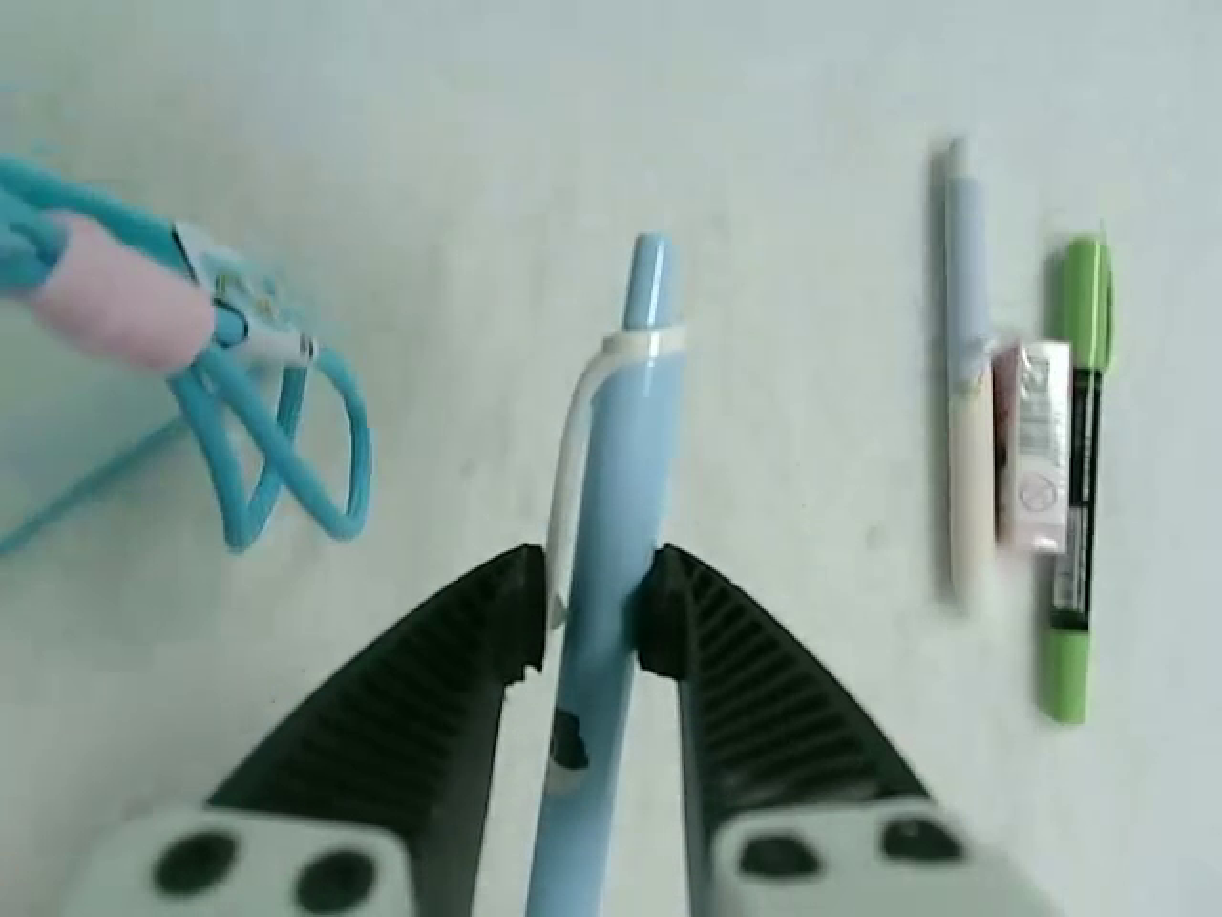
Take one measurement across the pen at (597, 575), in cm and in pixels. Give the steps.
Actual size ~ 1.5 cm
Endpoints: (547, 568), (640, 582)
Size in the image = sqrt((640 - 547)**2 + (582 - 568)**2) = 94 px
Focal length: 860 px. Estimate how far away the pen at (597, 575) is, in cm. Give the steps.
Depth = focal length * actual size / size in the image = 860 * 1.5 / 94 = 13.7 cm
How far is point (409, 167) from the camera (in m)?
0.29
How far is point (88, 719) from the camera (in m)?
0.25
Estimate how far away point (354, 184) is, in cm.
28.7
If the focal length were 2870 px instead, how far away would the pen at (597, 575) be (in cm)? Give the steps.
Depth = focal length * actual size / size in the image = 2870 * 1.5 / 94 = 45.8 cm
